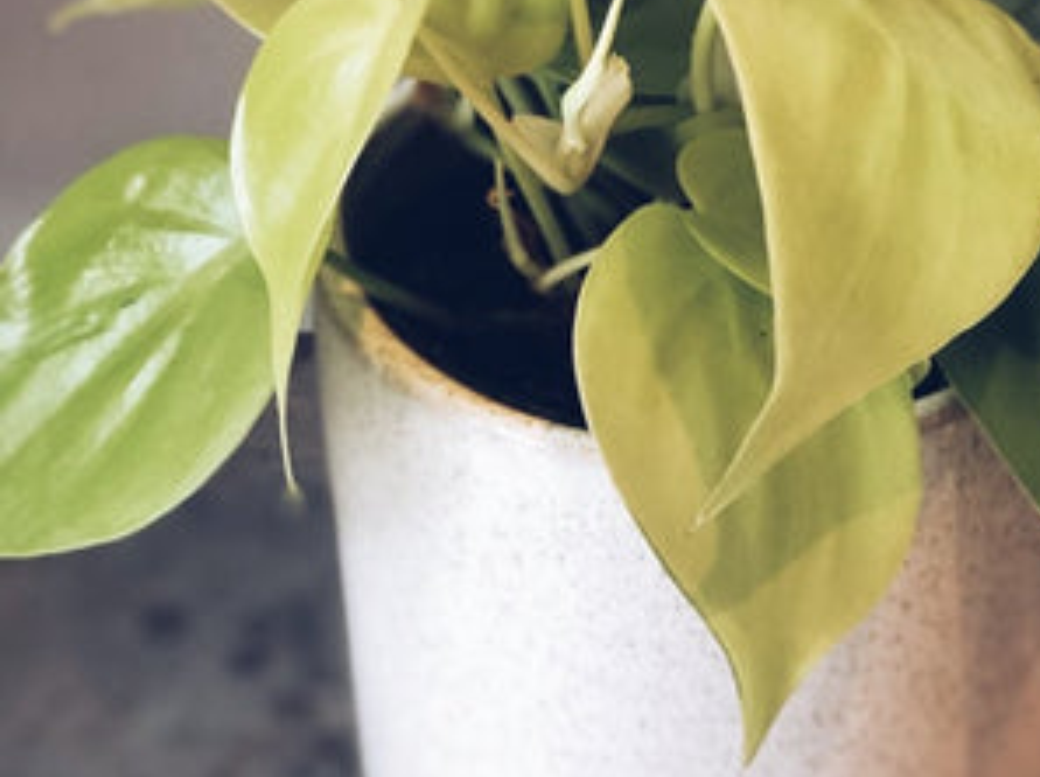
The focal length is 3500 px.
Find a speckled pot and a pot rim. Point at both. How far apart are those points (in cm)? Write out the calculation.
Speckled pot: at (642, 726), depth ≈ 58.8 cm
Pot rim: at (467, 397), depth ≈ 56.6 cm
Offset in the image plane ≈ 6.3 cm
Depth offset = 58.8 - 56.6 = 2.2 cm
Distance = √(offset in the image plane² + depth offset²) = √(6.3² + 2.2²) = 6.7 cm
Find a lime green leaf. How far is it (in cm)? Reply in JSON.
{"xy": [863, 134], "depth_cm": 48.2}
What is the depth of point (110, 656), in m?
0.761
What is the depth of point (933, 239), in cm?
48.4
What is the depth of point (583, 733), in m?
0.594
